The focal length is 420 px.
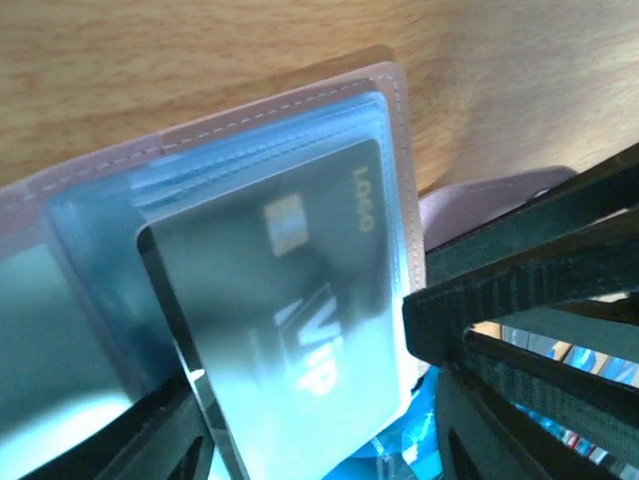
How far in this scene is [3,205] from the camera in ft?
0.215

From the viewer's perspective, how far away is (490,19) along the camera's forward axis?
11.3cm

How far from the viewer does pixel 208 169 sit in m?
0.078

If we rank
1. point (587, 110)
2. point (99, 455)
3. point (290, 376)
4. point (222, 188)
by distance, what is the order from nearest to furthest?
point (99, 455) < point (222, 188) < point (290, 376) < point (587, 110)

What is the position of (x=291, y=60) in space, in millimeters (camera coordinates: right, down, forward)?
(-6, -37, 85)

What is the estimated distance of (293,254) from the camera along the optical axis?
9.1 centimetres

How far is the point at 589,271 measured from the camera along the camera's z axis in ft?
0.242

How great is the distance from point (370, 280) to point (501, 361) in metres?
0.037

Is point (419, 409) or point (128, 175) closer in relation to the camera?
point (128, 175)

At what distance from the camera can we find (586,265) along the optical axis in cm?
7.4

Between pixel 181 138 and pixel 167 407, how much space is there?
0.161 feet

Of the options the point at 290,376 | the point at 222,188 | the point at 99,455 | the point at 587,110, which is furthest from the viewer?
the point at 587,110

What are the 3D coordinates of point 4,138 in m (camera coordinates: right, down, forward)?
(-0.048, -0.015, 0.063)

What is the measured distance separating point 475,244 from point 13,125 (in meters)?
0.112

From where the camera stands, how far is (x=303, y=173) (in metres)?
0.087

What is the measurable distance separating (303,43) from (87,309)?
0.218ft

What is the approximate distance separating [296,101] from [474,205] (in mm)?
76

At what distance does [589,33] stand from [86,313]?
17.6 centimetres

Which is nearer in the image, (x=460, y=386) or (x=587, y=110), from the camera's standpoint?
(x=460, y=386)

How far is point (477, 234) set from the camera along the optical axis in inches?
4.76

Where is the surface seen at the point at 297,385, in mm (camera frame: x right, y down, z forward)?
(-6, 36, 103)

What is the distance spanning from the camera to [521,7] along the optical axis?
0.119 metres

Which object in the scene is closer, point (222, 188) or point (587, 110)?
point (222, 188)
